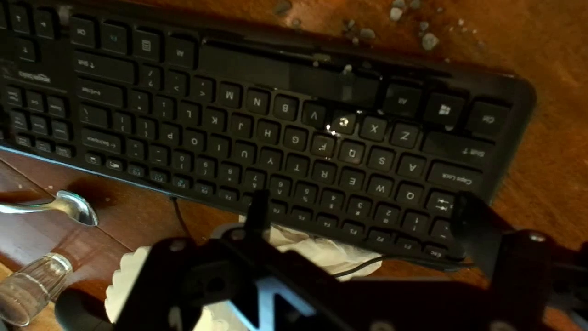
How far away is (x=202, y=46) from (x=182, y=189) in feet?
0.364

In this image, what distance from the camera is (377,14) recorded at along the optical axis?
19.2 centimetres

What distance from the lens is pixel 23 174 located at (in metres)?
0.329

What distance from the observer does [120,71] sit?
22.9 centimetres

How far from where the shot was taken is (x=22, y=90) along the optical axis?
256 millimetres

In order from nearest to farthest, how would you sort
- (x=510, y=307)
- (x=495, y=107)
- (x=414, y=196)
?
1. (x=510, y=307)
2. (x=495, y=107)
3. (x=414, y=196)

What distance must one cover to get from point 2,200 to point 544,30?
486 millimetres

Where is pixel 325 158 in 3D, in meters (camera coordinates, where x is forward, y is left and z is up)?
(0.224, -0.019, 0.006)

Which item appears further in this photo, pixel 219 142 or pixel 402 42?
pixel 219 142

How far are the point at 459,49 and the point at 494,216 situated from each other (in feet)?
0.347

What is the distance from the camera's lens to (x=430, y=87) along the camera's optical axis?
19.2 cm

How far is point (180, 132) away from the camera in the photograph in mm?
239

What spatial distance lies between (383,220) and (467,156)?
66 millimetres

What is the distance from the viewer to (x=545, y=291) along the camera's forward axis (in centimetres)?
8.4

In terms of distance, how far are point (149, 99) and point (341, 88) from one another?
133 mm

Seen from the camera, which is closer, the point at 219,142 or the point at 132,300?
the point at 132,300

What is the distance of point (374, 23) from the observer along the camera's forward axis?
0.195 meters

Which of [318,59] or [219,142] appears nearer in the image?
[318,59]

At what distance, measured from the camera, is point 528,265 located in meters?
0.093

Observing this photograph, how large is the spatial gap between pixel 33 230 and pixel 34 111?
17.4 centimetres

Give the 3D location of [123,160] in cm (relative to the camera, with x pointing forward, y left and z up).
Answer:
(26.2, 13.4, 0.5)

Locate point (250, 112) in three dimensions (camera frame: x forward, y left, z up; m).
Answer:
(0.224, 0.031, 0.036)

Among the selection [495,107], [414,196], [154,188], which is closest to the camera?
[495,107]
